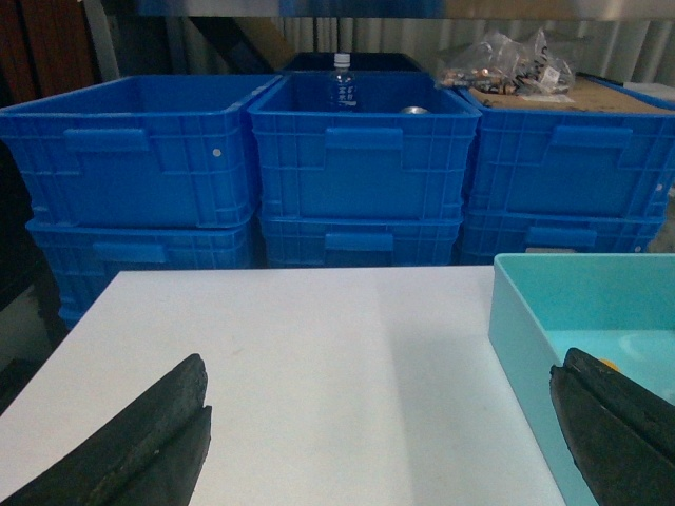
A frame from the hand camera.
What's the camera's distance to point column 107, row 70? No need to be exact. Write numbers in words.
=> Eight hundred twenty-six millimetres.
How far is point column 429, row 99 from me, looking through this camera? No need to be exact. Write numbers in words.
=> Eight hundred seventy-six millimetres.
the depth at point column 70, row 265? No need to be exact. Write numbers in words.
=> Six hundred thirty-five millimetres.
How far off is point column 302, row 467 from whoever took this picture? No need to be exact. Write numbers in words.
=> Three hundred forty-six millimetres.
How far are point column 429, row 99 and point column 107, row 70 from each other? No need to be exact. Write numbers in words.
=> Six hundred forty-one millimetres.
